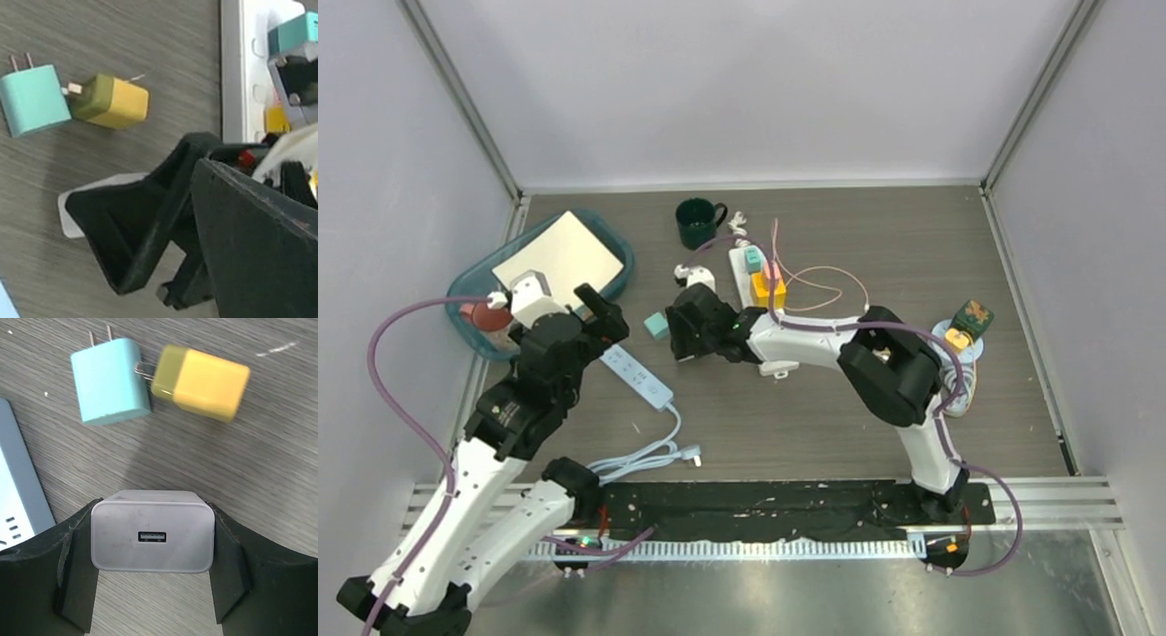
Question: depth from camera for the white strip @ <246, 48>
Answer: 49.0 centimetres.

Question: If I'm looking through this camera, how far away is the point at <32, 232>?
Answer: 38.4 centimetres.

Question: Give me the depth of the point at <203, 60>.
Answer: 50.3 centimetres.

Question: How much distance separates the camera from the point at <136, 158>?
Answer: 44.5 centimetres.

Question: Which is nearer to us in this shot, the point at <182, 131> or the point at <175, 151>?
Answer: The point at <175, 151>.

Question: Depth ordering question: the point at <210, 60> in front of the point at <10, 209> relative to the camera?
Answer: No.

